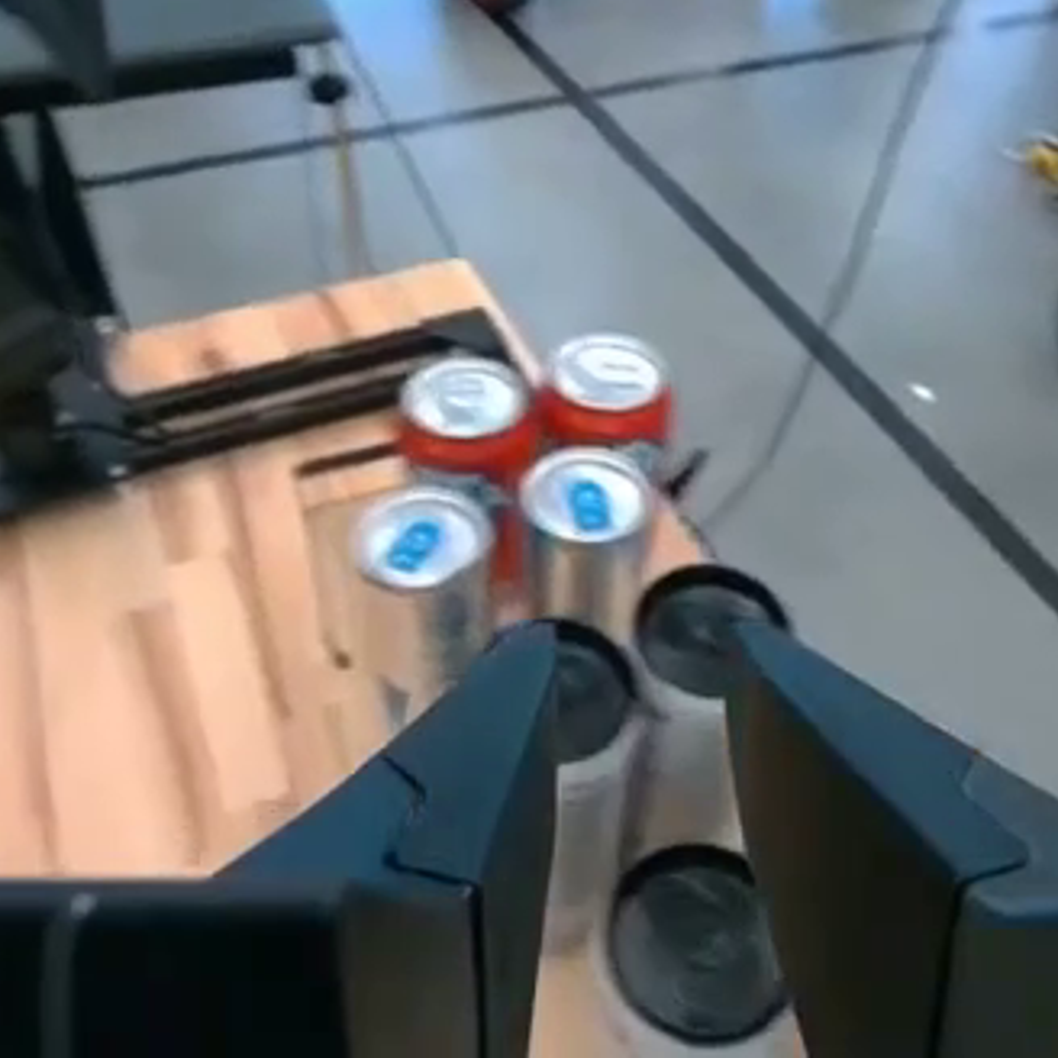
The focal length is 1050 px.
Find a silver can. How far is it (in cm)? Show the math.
Pixel: (585, 495)
Edge pixels: (526, 525), (646, 549)
Span in the image = √((646 − 526)² + (549 − 525)²) = 122 px
True span ≈ 4.9 cm
Distance from the camera = focal length × true span / span in the image = 1050 × 4.9 / 122 = 42.2 cm
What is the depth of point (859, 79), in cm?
326.0
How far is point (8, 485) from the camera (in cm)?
76.8
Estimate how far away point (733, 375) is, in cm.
224.8
